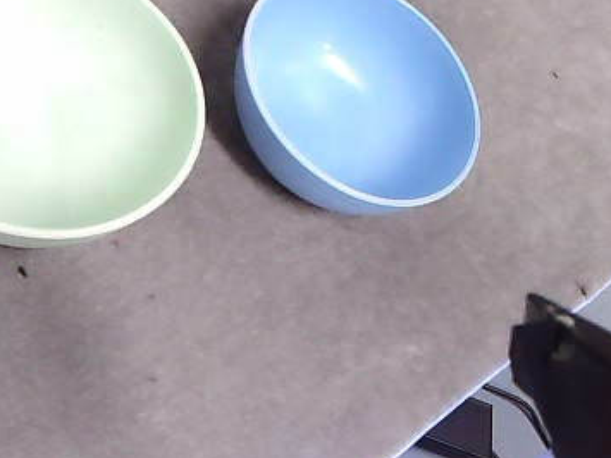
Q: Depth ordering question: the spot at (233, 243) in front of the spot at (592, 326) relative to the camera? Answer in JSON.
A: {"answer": false}
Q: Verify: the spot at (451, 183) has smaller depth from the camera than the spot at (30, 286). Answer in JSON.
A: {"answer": false}
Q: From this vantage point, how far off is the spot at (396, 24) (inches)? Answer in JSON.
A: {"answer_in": 17.4}
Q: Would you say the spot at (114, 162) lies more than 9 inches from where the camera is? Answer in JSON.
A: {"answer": true}
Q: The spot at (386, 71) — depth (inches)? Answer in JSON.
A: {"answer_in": 17.8}
